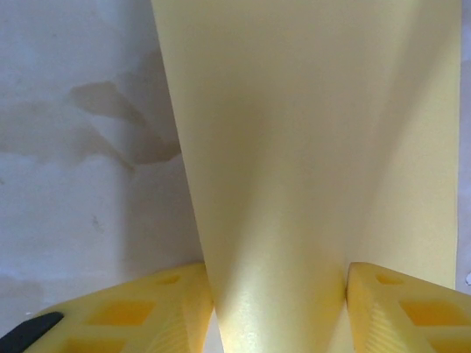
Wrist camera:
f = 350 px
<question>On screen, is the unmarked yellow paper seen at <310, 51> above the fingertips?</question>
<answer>Yes.</answer>
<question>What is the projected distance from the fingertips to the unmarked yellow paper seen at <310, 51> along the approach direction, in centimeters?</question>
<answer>Approx. 1.9 centimeters.</answer>
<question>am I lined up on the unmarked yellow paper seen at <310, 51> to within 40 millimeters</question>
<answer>No.</answer>
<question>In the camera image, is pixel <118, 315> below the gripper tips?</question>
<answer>Yes.</answer>
